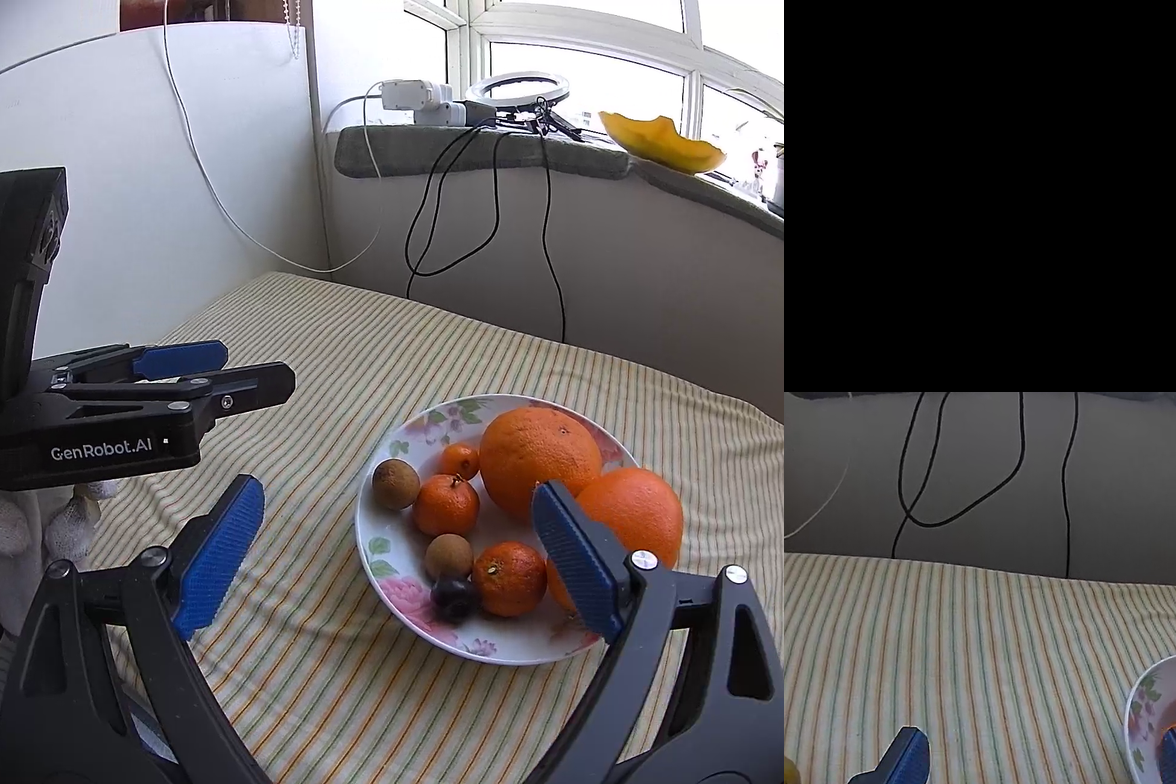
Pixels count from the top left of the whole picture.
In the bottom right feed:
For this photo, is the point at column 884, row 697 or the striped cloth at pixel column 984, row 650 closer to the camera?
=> That's the point at column 884, row 697.
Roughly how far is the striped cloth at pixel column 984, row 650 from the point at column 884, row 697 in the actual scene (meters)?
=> Straight line: 0.077 meters.
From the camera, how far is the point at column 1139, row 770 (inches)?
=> I'd estimate 6.9 inches.
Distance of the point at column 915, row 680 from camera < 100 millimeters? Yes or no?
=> No.
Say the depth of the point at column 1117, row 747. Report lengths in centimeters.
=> The depth is 22.5 centimeters.
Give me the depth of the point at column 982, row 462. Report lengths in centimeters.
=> I'd estimate 44.0 centimeters.
